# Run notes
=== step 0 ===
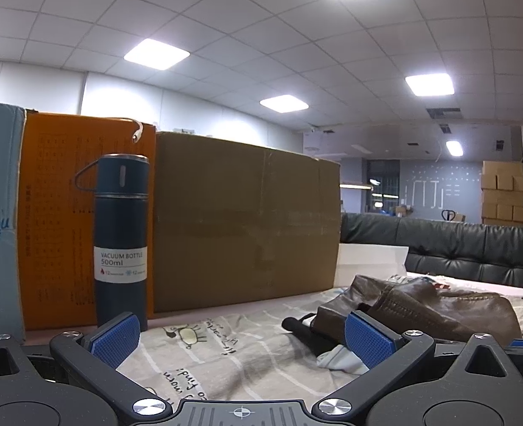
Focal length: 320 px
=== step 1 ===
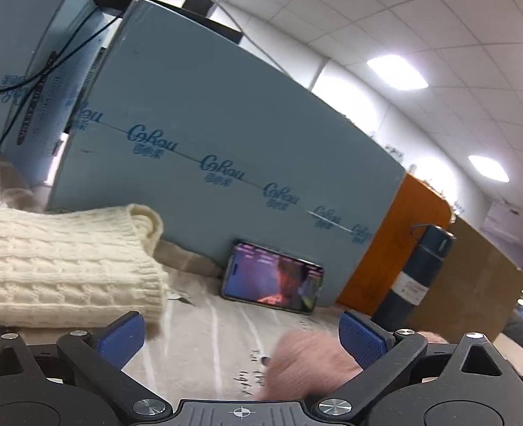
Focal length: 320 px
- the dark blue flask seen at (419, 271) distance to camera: 20 in
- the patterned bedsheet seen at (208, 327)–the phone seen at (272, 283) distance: 6 in
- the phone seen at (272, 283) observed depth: 16 in
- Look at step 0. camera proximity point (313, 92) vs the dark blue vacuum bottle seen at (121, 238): the dark blue vacuum bottle seen at (121, 238)
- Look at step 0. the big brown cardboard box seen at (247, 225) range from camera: 21 in
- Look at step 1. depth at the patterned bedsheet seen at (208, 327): 11 in
